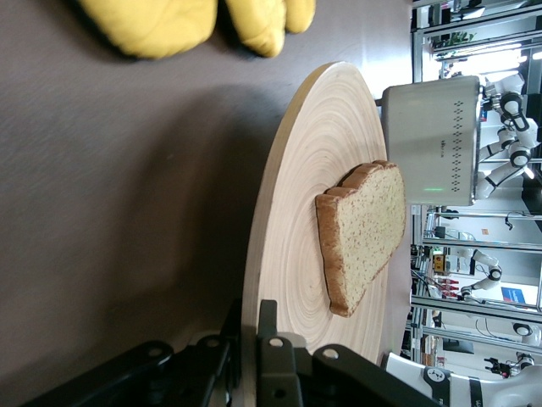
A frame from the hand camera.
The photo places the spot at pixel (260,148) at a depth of 0.251 m.
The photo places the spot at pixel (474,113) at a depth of 0.569 m.
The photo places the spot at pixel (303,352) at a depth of 0.122 m.
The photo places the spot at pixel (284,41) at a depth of 0.286 m.
